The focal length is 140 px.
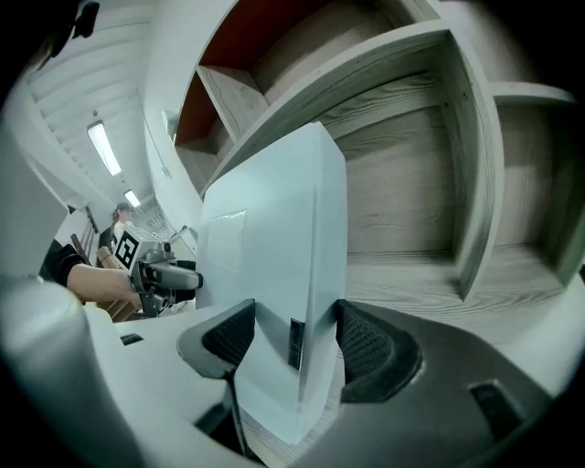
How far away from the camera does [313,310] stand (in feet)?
0.241

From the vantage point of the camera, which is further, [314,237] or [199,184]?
[199,184]

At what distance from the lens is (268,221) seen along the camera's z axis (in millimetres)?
100

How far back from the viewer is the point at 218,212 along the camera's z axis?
0.460 feet

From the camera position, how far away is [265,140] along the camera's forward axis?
0.229m

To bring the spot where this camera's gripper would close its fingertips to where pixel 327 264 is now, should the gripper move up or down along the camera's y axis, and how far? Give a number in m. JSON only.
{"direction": "up", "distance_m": 0.034}

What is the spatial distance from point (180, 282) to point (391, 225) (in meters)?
0.405

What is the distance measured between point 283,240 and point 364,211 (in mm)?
264

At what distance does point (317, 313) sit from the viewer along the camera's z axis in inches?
2.97

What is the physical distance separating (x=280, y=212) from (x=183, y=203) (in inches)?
62.10

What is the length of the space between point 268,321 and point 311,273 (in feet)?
0.170

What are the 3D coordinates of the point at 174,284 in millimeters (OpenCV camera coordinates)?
(-177, 75, 161)

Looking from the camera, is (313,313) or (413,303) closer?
(313,313)

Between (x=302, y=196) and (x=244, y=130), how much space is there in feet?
0.729

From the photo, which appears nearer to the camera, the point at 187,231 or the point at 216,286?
the point at 216,286

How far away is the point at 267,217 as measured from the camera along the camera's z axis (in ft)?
0.330

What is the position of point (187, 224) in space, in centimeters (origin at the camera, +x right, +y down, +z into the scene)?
(-138.6, -12.8, 156.0)

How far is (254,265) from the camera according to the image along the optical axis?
104 millimetres

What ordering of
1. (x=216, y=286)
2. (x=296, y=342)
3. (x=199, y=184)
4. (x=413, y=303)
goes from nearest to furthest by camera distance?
(x=296, y=342) → (x=216, y=286) → (x=413, y=303) → (x=199, y=184)

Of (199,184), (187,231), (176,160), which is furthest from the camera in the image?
(187,231)

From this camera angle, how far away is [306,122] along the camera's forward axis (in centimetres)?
22.7

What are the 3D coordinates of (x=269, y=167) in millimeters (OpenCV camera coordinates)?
(-19, -53, 104)

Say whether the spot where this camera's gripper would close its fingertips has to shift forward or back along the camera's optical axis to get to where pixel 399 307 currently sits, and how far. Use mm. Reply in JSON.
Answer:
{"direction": "forward", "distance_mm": 78}

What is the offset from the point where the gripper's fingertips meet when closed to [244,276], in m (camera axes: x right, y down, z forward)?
(-0.034, -0.018, 0.002)

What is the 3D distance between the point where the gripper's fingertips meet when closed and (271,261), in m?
0.036

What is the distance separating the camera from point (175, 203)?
1.459 meters

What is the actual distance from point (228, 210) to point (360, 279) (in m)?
0.292
